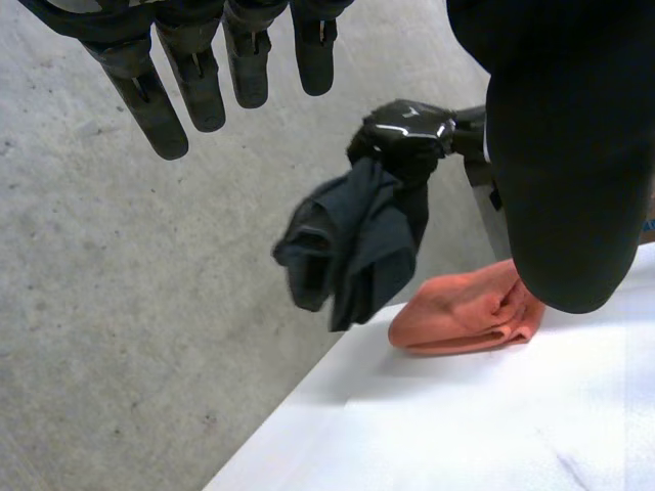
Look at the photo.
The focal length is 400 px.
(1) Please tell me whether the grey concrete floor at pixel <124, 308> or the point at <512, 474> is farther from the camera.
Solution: grey concrete floor at pixel <124, 308>
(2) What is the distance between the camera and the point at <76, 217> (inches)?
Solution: 23.3
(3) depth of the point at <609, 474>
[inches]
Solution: 12.1
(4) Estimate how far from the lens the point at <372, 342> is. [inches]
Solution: 30.5
